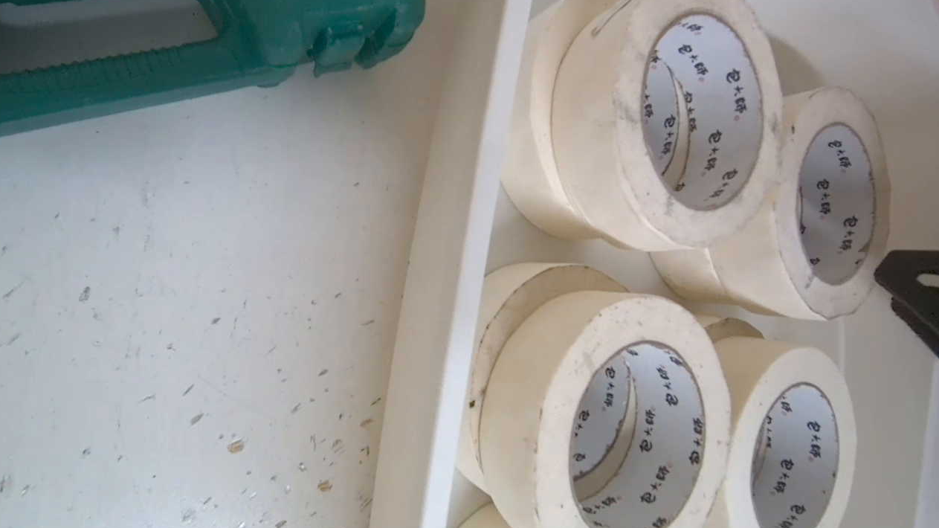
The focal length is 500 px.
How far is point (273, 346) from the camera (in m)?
0.22
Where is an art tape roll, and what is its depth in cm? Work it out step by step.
Location: (795, 268)
Opposite edges: (736, 303), (879, 136)
Apparent size = sqrt((879 - 736)^2 + (303 - 136)^2) = 220 px
Real size ≈ 11.9 cm
Distance from the camera = focal length * real size / apparent size = 500 * 11.9 / 220 = 27.0 cm
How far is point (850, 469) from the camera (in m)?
0.28
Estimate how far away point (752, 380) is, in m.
0.25
